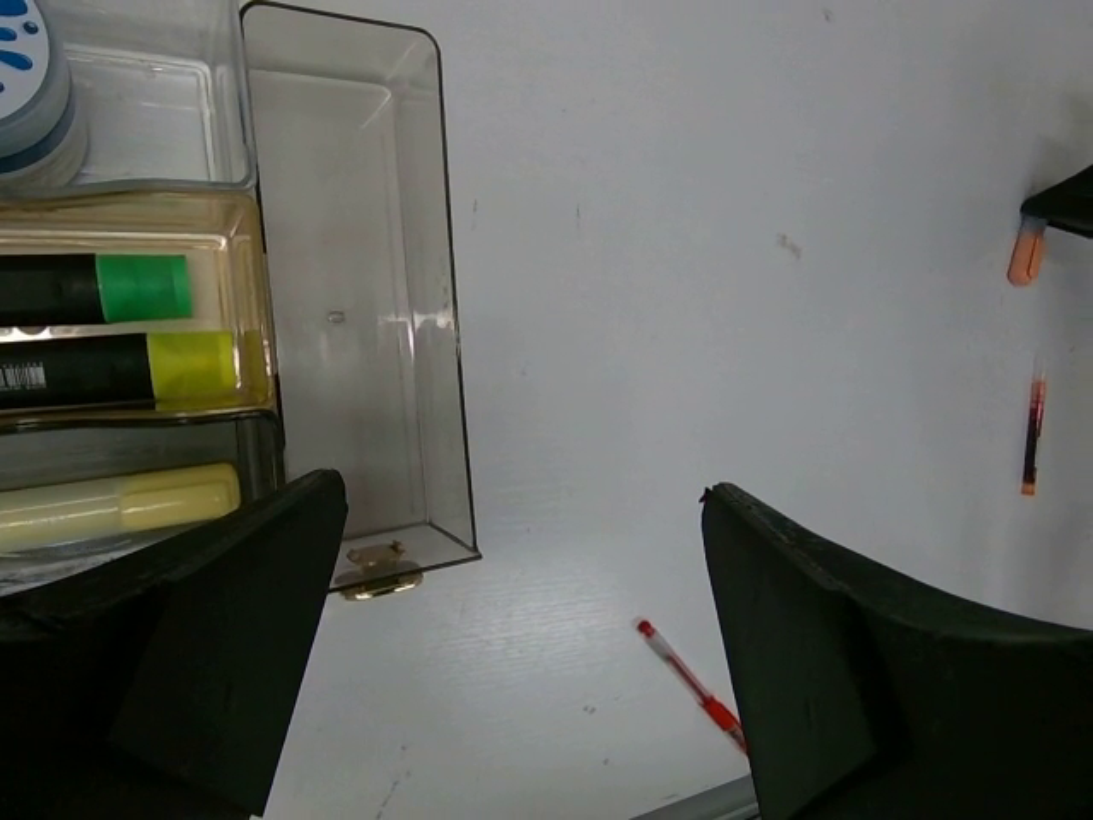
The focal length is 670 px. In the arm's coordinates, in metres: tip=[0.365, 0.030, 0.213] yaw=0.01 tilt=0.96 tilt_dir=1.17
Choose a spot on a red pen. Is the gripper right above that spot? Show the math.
Red pen: pixel (719, 713)
Where the gripper would land: (331, 436)
Offset right in the image ≈ 0.261 m
Offset up in the image ≈ -0.201 m
Image right, in the arm's axes = (cos(yaw), sin(yaw)) = (cos(0.01), sin(0.01)) = (1.000, 0.010)
Image up, in the arm's axes = (-sin(yaw), cos(yaw)) = (-0.010, 1.000)
Move = offset right × image right + offset up × image up = 0.261 × (1.000, 0.010) + (-0.201) × (-0.010, 1.000) = (0.263, -0.198) m
Goal = tip + move = (0.365, 0.030) + (0.263, -0.198) = (0.628, -0.168) m
Distance to move = √(0.263² + (-0.198)²) = 0.329 m
Lined up (within 0.02 m)? 0.329 ≥ 0.02, so no
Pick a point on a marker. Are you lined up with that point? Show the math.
Marker: pixel (46, 289)
Where the gripper would land: (331, 436)
Offset right in the image ≈ -0.110 m
Offset up in the image ≈ 0.060 m
Image right, in the arm's axes = (cos(yaw), sin(yaw)) = (cos(0.01), sin(0.01)) = (1.000, 0.010)
Image up, in the arm's axes = (-sin(yaw), cos(yaw)) = (-0.010, 1.000)
Move = offset right × image right + offset up × image up = -0.110 × (1.000, 0.010) + 0.060 × (-0.010, 1.000) = (-0.111, 0.059) m
Goal = tip + move = (0.365, 0.030) + (-0.111, 0.059) = (0.254, 0.089) m
Distance to move = √((-0.111)² + 0.059²) = 0.126 m
Lined up (within 0.02 m)? 0.126 ≥ 0.02, so no
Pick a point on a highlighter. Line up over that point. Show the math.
Highlighter: pixel (62, 513)
Where the gripper would land: (331, 436)
Offset right in the image ≈ -0.106 m
Offset up in the image ≈ -0.026 m
Image right, in the arm's axes = (cos(yaw), sin(yaw)) = (cos(0.01), sin(0.01)) = (1.000, 0.010)
Image up, in the arm's axes = (-sin(yaw), cos(yaw)) = (-0.010, 1.000)
Move = offset right × image right + offset up × image up = -0.106 × (1.000, 0.010) + (-0.026) × (-0.010, 1.000) = (-0.106, -0.027) m
Goal = tip + move = (0.365, 0.030) + (-0.106, -0.027) = (0.259, 0.003) m
Distance to move = √((-0.106)² + (-0.027)²) = 0.109 m
Lined up already (within 0.02 m)? 0.109 ≥ 0.02, so no
